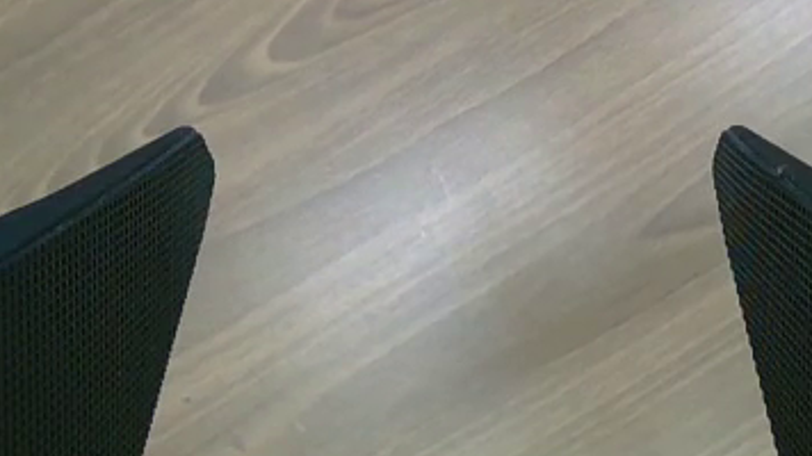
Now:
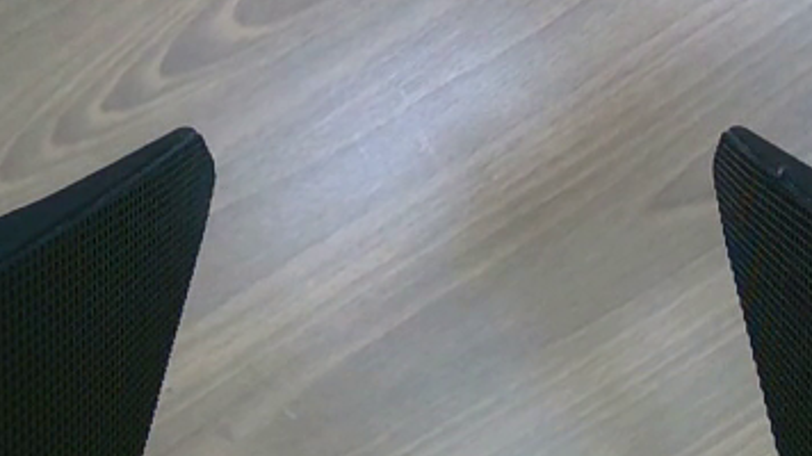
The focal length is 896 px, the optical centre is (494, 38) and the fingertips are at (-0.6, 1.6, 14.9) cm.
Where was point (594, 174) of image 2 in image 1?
[590, 202]
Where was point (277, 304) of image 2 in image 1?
[292, 318]
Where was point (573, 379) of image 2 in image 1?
[568, 397]
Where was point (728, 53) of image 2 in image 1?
[715, 92]
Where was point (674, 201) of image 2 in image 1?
[664, 229]
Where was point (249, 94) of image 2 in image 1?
[278, 123]
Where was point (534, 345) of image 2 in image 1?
[532, 364]
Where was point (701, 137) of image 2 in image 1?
[691, 169]
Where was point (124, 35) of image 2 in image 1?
[168, 67]
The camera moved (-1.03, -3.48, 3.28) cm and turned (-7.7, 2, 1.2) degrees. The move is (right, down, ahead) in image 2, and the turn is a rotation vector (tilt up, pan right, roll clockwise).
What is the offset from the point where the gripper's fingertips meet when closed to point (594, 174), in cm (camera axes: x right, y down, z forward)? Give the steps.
Same point in image 1: (590, 202)
Lens distortion: small
With the camera's turn undone = (590, 202) rotated by (7.7, -2, -1.2) degrees = (559, 78)
Shift in y = 78 - 174 = -96 px
Pixels from centre = 78 - 38 = 40 px
Depth = (focal length * move down - pixels from centre * move ahead) / shift = (896 * (-3.48) - 40 * 3.28) / (-96) = (-3118.08 - 131.2) / (-96) = -3249.28 / (-96) = 33.8 cm
Right of the camera = (x - centre x) * depth / focal length = (594 - 494) * 33.8 / 896 = 3.8 cm
Down from the camera = (y - centre y) * depth / focal length = (174 - 38) * 33.8 / 896 = 5.1 cm
From the fingertips = (right, down, depth) - fingertips = (3.8, 5.1, 33.8) - (-0.6, 1.6, 14.9) = (4.4, 3.5, 18.9) cm
Would closing now pinch that exact spot? no
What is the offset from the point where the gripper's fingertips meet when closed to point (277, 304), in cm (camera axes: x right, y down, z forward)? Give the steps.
Same point in image 1: (292, 318)
Lens distortion: small
With the camera's turn undone = (292, 318) rotated by (7.7, -2, -1.2) degrees = (270, 196)
Shift in y = 196 - 304 = -108 px
Pixels from centre = 196 - 38 = 158 px
Depth = (focal length * move down - pixels from centre * move ahead) / shift = (896 * (-3.48) - 158 * 3.28) / (-108) = (-3118.08 - 518.24) / (-108) = -3636.32 / (-108) = 33.7 cm
Right of the camera = (x - centre x) * depth / focal length = (277 - 494) * 33.7 / 896 = -8.2 cm
Down from the camera = (y - centre y) * depth / focal length = (304 - 38) * 33.7 / 896 = 10.0 cm
From the fingertips = (right, down, depth) - fingertips = (-8.2, 10.0, 33.7) - (-0.6, 1.6, 14.9) = (-7.6, 8.4, 18.8) cm
Would closing now pinch that exact spot? no
